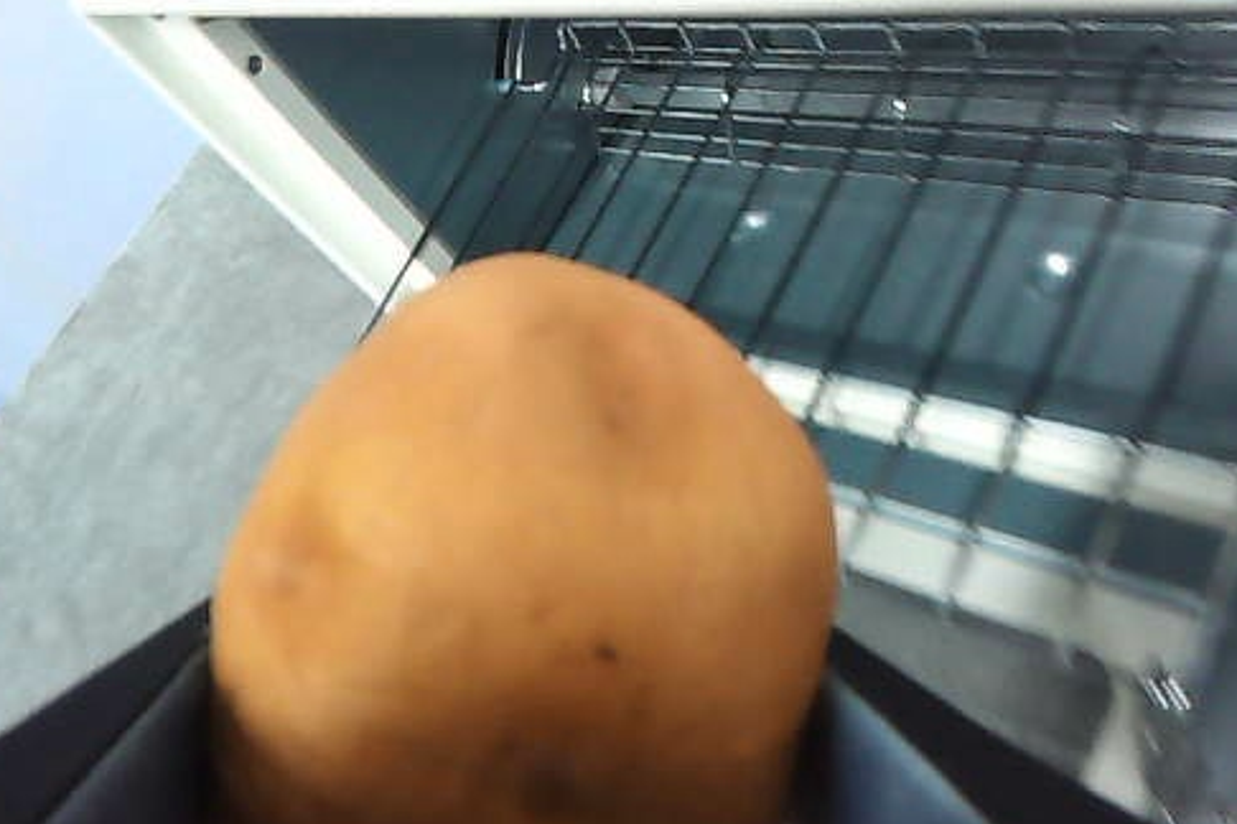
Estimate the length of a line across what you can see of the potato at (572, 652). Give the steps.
Physical size: about 5.4 cm
Edges: (213, 618), (821, 676)
Size in pixels = sqrt((821 - 213)^2 + (676 - 618)^2) = 611 px
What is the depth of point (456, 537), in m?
0.089
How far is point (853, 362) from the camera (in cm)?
29.9
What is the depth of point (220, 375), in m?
0.509
